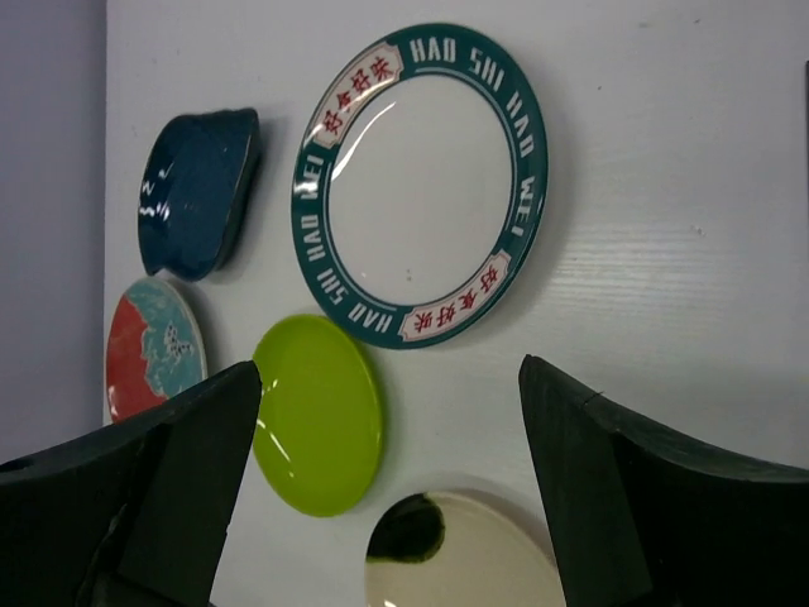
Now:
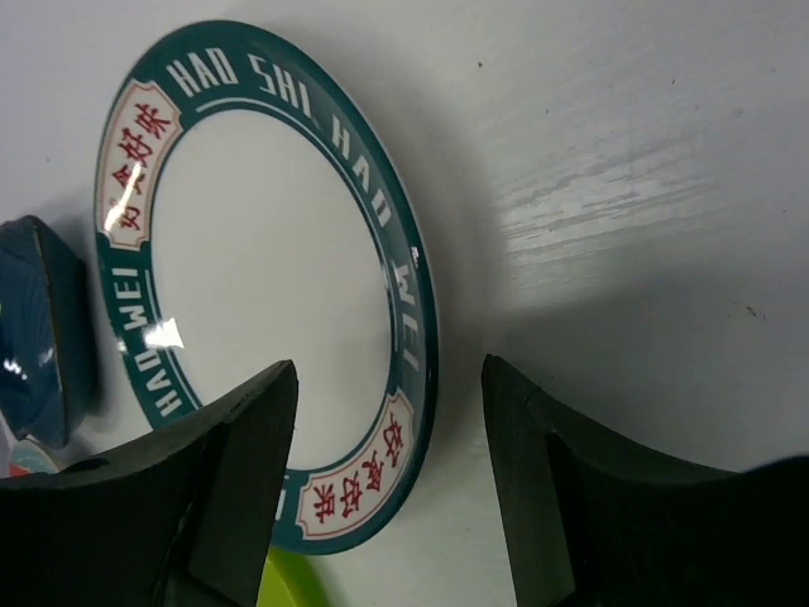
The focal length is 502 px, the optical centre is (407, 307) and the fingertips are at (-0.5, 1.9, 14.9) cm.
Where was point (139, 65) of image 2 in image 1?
[393, 35]
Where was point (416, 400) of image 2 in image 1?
[517, 249]
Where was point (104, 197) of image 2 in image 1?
[323, 108]
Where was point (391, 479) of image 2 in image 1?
[483, 296]
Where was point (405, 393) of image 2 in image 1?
[505, 251]
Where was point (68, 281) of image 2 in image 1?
[251, 163]
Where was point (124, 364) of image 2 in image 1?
[291, 222]
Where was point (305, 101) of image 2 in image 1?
[497, 82]
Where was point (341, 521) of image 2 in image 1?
[435, 329]
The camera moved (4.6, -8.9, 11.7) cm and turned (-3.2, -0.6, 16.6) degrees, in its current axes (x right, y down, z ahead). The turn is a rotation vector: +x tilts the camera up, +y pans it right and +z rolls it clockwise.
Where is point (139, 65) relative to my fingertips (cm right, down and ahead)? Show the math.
Same point in image 1: (393, 35)
Lens distortion: small
With the camera's turn undone = (393, 35) rotated by (3.2, 0.6, -16.6) degrees = (314, 14)
Shift in x = 314 − 139 = 175 px
Pixels from centre = 314 − 407 = -93 px
Depth = (focal length × move right − pixels from centre × move ahead) / shift = (502 × 4.6 − (-93) × 11.7) / 175 = (2309.2 − (-1088.1)) / 175 = 3397.3 / 175 = 19.4 cm
Right of the camera ≈ -10.5 cm
Down from the camera ≈ -9.5 cm
From the fingertips = (right, down, depth) − fingertips = (-10.5, -9.5, 19.4) − (-0.5, 1.9, 14.9) = (-10.0, -11.4, 4.5) cm
Between the fingers? no
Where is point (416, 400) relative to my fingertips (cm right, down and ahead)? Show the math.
Same point in image 1: (517, 249)
Lens distortion: small
With the camera's turn undone = (517, 249) rotated by (3.2, 0.6, -16.6) degrees = (498, 190)
Shift in y = 190 − 400 = -210 px
Pixels from centre = 190 − 307 = -117 px
Depth = (focal length × move down − pixels from centre × move ahead) / shift = (502 × (-8.9) − (-117) × 11.7) / (-210) = (-4467.8 − (-1368.9)) / (-210) = -3098.9 / (-210) = 14.8 cm
Right of the camera = (x − centre x) × depth / focal length = (416 − 407) × 14.8 / 502 = 0.3 cm
Down from the camera = (y − centre y) × depth / focal length = (400 − 307) × 14.8 / 502 = 2.7 cm
From the fingertips = (right, down, depth) − fingertips = (0.3, 2.7, 14.8) − (-0.5, 1.9, 14.9) = (0.8, 0.8, -0.1) cm
Between the fingers? yes
